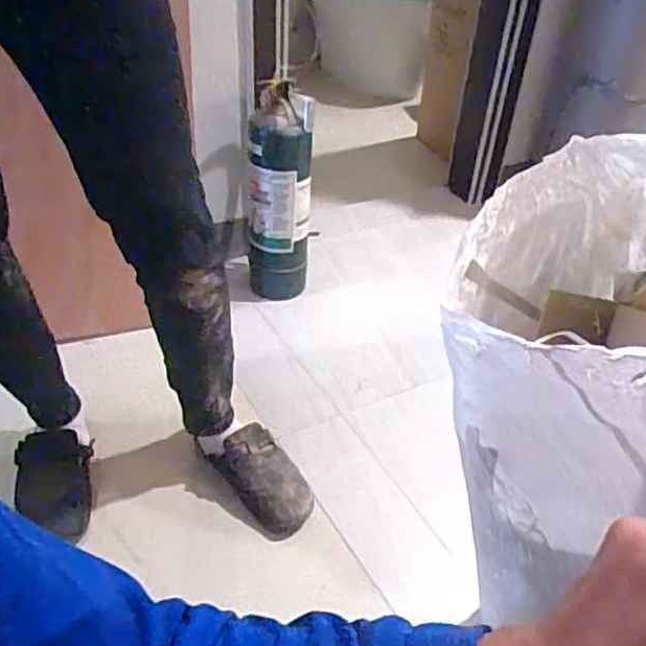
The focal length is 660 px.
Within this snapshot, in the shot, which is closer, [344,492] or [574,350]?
[574,350]

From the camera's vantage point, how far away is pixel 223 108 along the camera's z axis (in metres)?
1.52

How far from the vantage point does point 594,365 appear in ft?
1.22

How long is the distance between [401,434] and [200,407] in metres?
0.42

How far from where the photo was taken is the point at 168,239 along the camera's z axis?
81.7cm

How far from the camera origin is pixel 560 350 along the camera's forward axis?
1.227 feet

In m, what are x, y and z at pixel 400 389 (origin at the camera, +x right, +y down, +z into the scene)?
(0.164, 0.140, 1.379)

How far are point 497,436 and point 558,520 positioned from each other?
0.276 ft

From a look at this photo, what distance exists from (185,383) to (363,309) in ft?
2.00

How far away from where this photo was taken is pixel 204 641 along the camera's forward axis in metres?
0.36

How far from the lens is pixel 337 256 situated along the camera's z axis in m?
1.72

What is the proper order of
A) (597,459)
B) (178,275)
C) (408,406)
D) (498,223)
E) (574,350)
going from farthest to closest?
(408,406) → (178,275) → (498,223) → (597,459) → (574,350)

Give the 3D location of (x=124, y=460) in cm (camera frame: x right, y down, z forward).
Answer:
(-34.2, 23.9, 116.1)

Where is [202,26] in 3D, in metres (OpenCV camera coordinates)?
(-0.246, -0.607, 1.421)

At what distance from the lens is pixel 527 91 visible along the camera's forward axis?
2060mm

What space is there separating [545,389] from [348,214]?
5.426 feet

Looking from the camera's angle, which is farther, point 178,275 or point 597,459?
point 178,275

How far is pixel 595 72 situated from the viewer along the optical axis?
1815 millimetres

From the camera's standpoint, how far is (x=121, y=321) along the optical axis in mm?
1440

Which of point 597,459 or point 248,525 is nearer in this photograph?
point 597,459

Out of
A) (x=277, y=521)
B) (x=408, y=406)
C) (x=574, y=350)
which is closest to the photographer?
(x=574, y=350)

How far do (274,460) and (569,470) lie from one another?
752 mm

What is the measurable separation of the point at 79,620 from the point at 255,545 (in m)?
0.79
